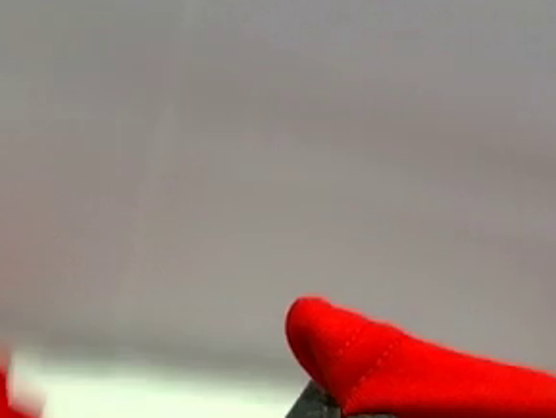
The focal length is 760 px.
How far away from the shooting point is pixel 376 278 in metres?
0.827

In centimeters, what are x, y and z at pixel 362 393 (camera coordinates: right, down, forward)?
(1.5, 3.2, 12.8)

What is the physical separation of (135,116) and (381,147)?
0.225 m

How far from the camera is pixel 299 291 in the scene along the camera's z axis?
0.829m

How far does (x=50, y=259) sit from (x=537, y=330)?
0.569 metres

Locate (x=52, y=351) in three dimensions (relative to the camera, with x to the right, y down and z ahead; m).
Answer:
(-0.242, 0.156, 0.840)

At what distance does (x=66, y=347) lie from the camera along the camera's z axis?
0.843 metres

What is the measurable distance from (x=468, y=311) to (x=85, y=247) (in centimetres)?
43.1

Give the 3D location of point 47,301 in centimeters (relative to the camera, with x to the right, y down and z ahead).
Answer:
(-23.4, 9.7, 80.3)

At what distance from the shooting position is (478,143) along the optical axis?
2.423 feet

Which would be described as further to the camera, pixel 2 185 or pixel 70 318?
pixel 70 318

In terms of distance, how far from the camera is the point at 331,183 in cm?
75.1

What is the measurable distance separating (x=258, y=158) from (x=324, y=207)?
87mm

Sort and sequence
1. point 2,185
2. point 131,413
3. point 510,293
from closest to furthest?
point 2,185
point 131,413
point 510,293

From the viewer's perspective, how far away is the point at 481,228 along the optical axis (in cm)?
80.0

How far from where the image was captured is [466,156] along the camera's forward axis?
2.448 feet

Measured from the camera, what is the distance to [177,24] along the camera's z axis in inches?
25.57

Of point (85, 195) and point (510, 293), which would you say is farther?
point (510, 293)

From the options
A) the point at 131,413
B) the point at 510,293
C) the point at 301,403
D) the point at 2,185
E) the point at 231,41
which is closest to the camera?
the point at 301,403

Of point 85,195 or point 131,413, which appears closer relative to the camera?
point 85,195

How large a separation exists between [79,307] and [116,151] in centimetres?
19.5

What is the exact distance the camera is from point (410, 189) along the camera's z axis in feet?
2.501

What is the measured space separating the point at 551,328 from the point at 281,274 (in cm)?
35.8
